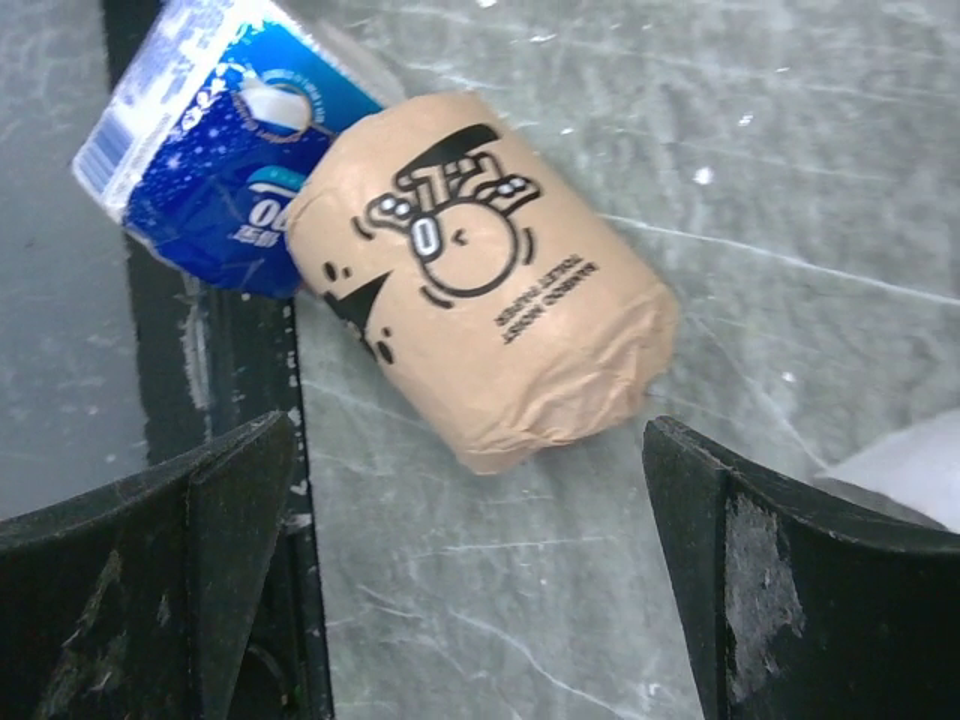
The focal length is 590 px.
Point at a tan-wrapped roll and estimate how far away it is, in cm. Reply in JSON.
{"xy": [495, 299], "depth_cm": 19.5}
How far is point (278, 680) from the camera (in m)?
0.322
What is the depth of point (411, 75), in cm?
31.1
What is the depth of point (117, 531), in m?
0.077
